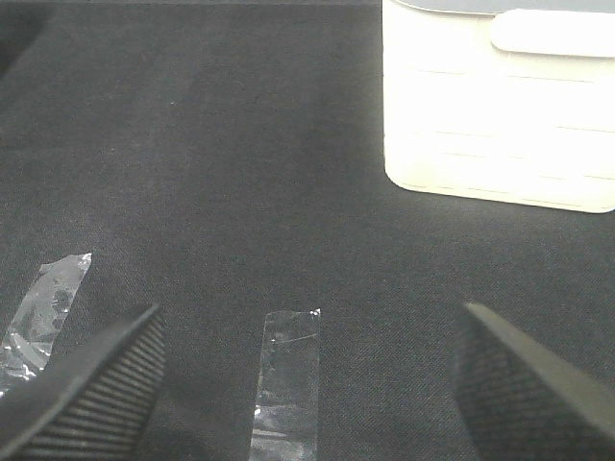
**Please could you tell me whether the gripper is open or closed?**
It is open.

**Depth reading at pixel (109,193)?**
~0.484 meters

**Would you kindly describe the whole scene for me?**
The photo looks down at a dark, fabric-like surface with two strips of clear, shiny tape-like material near the bottom. A cream-coloured, container-like object is partly visible at the upper right, and two blurry gripper fingers show at the lower corners.

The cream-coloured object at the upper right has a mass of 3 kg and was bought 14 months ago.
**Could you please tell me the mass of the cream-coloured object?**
3 kg

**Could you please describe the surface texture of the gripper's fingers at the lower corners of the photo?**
They have a ribbed texture with parallel ridges.

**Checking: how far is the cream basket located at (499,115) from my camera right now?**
~0.369 meters

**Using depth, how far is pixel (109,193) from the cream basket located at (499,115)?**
~0.367 meters

